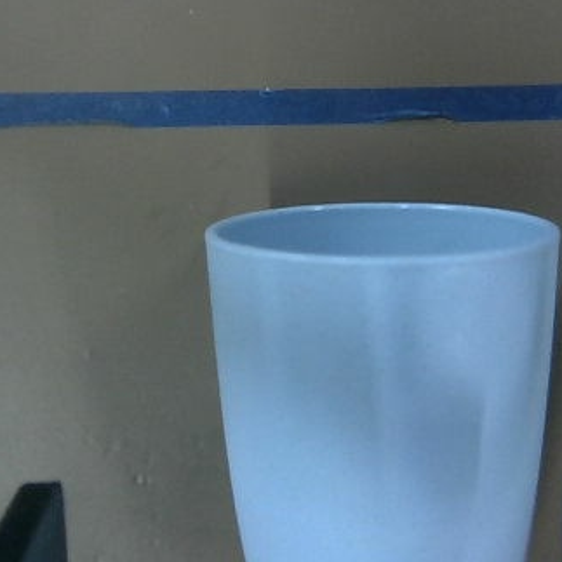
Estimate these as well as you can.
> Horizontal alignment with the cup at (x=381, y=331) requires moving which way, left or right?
Easy: right.
